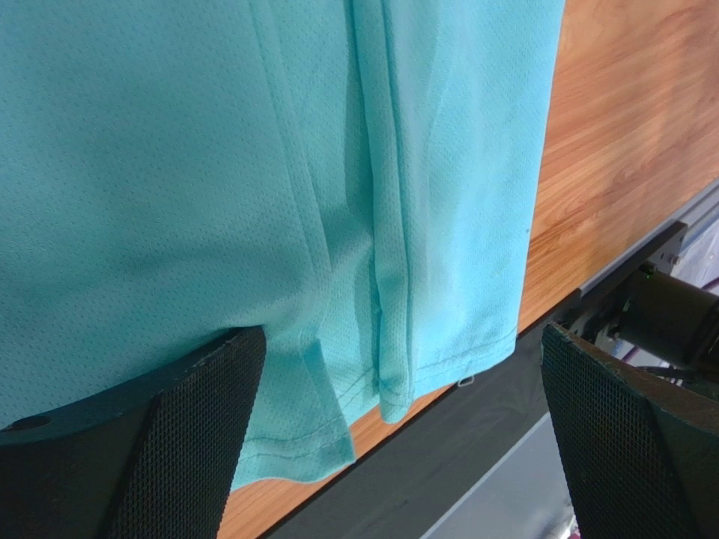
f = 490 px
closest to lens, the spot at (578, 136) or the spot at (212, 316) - The spot at (212, 316).
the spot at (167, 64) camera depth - 11cm.
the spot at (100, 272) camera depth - 11cm.
